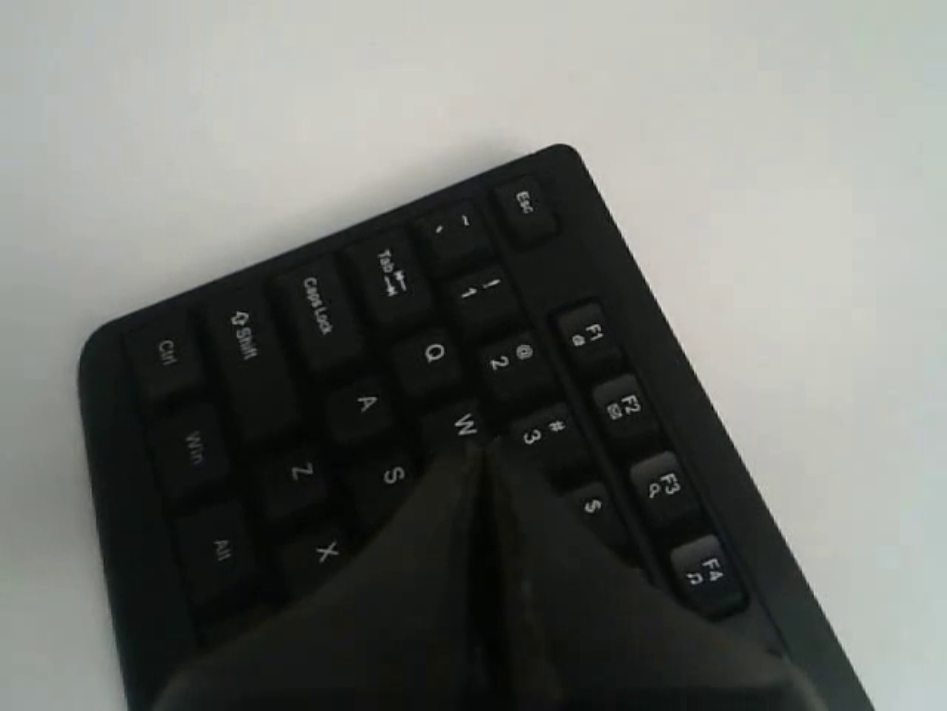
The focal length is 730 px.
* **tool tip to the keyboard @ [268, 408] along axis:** 5 cm.
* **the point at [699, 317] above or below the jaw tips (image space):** Above.
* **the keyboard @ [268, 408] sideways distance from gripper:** 5 cm left.
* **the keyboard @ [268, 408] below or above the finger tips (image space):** Above.
